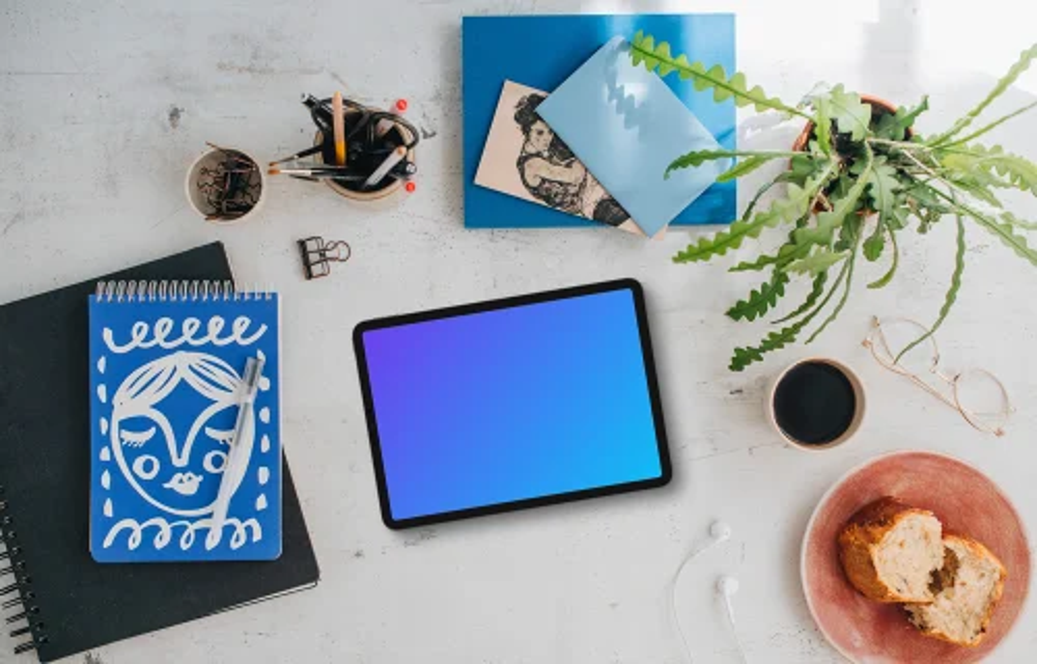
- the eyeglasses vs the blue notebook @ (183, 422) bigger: The blue notebook.
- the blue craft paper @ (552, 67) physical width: 0.221 m.
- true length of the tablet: 0.238 m.
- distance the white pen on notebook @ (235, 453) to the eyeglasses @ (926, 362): 0.570 m.
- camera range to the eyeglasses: 0.904 m.
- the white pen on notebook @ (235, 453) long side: 0.159 m.
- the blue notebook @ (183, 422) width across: 0.152 m.
